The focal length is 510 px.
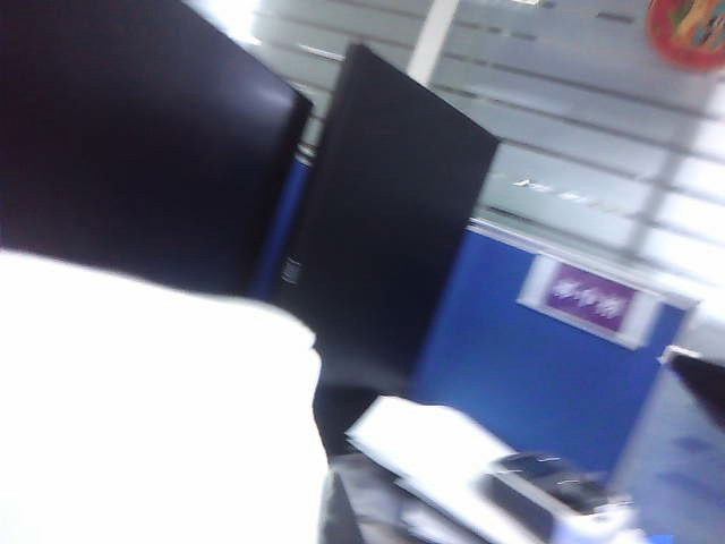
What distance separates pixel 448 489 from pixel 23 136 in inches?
21.35

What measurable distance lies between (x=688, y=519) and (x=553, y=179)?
1.815 ft

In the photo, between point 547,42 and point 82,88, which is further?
point 547,42

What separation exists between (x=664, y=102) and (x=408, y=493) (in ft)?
2.303

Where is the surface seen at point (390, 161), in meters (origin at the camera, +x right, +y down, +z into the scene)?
(0.022, -0.135, 0.620)

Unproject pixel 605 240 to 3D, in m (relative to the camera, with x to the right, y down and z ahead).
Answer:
(0.373, -0.052, 0.826)

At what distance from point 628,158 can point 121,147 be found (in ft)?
2.452

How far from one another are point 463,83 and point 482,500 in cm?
70.6

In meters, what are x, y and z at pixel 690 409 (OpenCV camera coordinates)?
(0.464, 0.199, 0.752)

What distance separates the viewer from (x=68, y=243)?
1.127ft

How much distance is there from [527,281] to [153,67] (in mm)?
622

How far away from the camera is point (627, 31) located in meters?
0.831

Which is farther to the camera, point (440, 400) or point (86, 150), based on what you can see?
point (440, 400)

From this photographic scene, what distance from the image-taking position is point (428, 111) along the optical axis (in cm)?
63.3

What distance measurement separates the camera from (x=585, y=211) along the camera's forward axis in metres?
0.840

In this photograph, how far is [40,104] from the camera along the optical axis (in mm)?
291

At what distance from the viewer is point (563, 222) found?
2.798 feet

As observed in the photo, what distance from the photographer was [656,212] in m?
0.802

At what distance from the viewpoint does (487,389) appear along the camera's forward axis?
844 mm

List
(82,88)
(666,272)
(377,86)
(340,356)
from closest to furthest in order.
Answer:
(82,88) < (377,86) < (340,356) < (666,272)

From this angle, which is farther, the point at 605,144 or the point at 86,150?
the point at 605,144

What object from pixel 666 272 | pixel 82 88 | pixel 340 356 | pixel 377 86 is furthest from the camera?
pixel 666 272

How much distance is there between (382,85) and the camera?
1.876 feet
